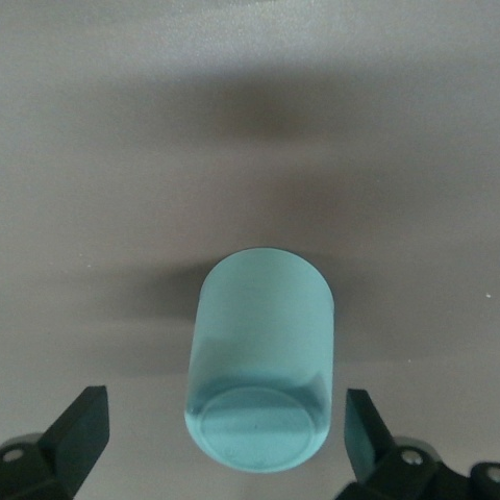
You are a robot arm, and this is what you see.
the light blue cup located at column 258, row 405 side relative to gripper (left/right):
Right.
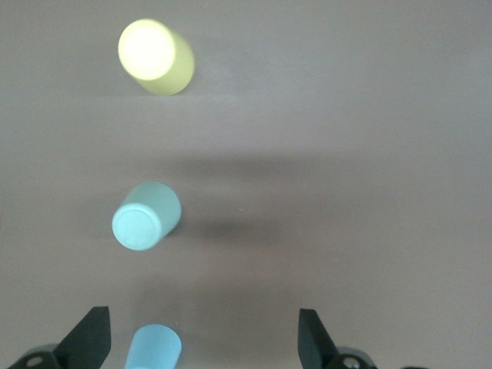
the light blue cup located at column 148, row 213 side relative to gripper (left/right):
Left.
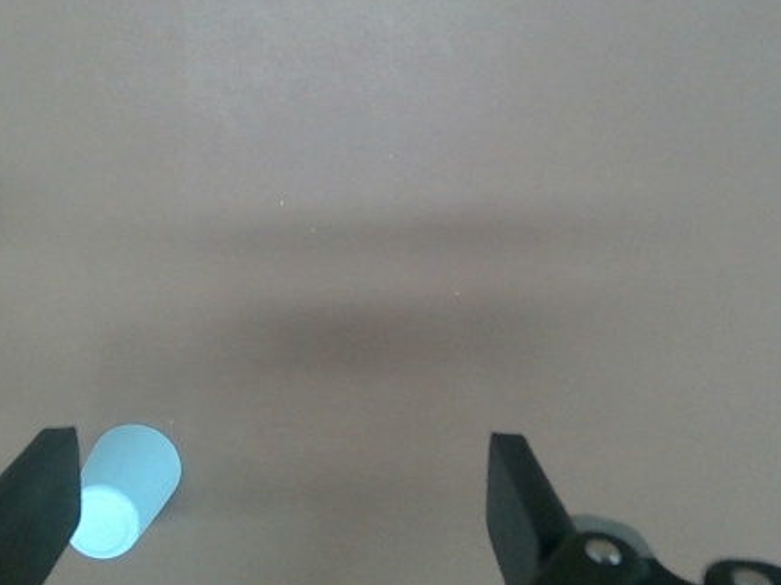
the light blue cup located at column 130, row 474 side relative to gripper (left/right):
Left.
